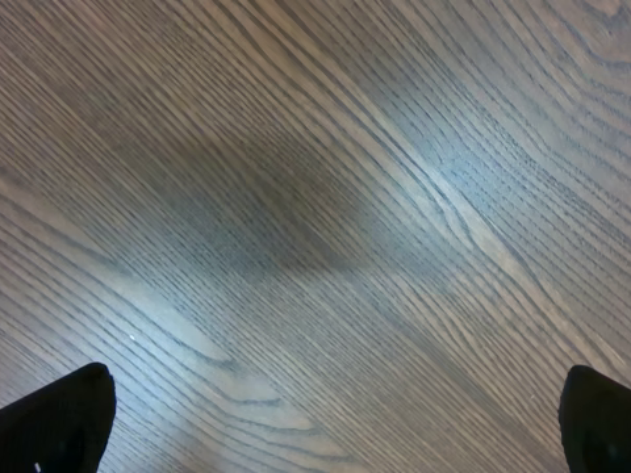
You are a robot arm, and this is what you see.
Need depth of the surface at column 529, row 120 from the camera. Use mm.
221 mm
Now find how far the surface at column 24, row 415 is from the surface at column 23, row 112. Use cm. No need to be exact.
21 cm
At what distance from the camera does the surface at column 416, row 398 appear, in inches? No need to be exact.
10 in
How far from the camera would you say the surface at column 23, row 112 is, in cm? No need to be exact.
23 cm
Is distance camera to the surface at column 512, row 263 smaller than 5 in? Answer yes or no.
no
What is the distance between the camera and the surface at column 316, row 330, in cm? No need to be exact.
25 cm
